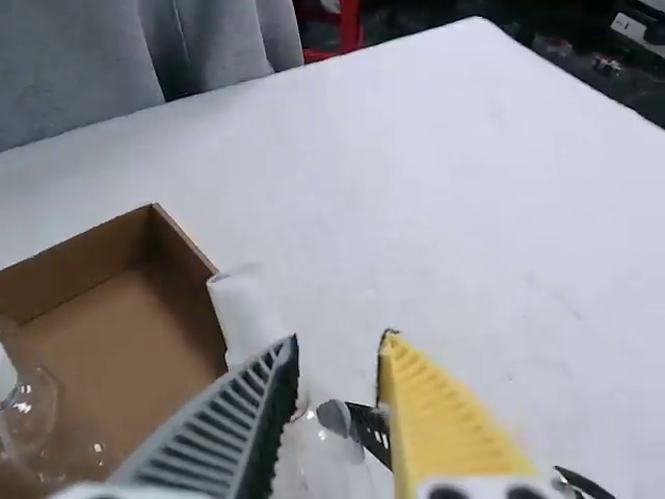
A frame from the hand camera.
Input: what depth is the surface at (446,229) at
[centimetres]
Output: Roughly 38.6 cm from the viewpoint.
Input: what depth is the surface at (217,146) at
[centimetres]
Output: Roughly 44.5 cm from the viewpoint.
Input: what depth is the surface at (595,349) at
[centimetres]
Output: Roughly 32.6 cm from the viewpoint.
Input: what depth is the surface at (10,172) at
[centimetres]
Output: Roughly 42.2 cm from the viewpoint.
